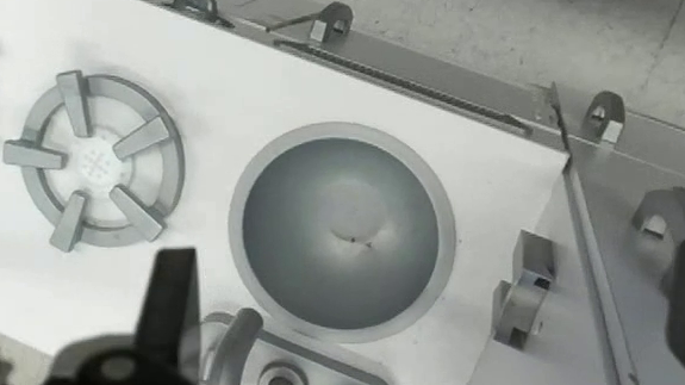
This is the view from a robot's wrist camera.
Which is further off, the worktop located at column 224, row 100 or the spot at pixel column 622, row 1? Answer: the spot at pixel column 622, row 1
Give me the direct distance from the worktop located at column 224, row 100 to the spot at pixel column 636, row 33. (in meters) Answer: around 0.560 meters
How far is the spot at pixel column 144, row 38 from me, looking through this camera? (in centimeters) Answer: around 63.6 centimeters
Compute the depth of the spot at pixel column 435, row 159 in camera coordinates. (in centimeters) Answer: around 61.8 centimeters
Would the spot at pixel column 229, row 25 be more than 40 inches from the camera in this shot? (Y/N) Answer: N
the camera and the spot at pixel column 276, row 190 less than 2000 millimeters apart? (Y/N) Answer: Y
